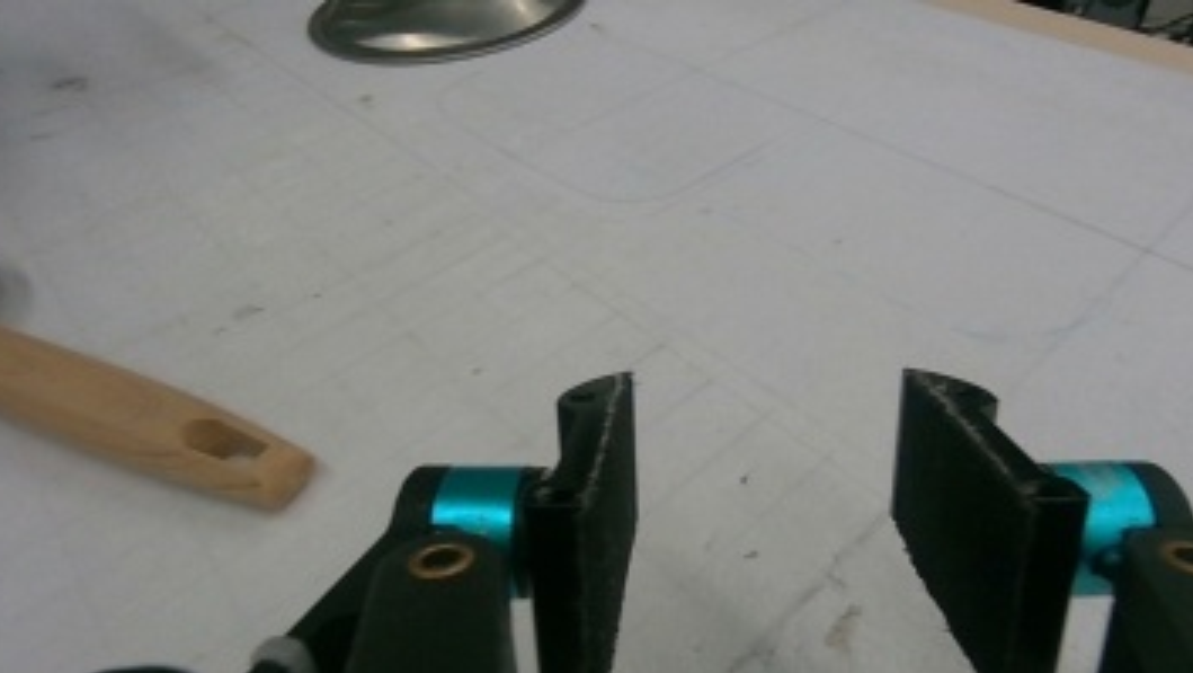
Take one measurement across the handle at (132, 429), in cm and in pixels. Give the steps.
True size ≈ 2.0 cm
Edges: (121, 460), (151, 381)
Size in pixels = √((151 - 121)² + (460 - 381)²) = 85 px
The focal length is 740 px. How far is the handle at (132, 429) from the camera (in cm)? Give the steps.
Depth = focal length · true size / size in pixels = 740 · 2.0 / 85 = 17.4 cm
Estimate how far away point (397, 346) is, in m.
0.211
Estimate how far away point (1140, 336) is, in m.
0.198
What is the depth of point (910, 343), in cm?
20.1
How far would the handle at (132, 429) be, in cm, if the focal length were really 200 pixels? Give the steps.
Depth = focal length · true size / size in pixels = 200 · 2.0 / 85 = 4.7 cm
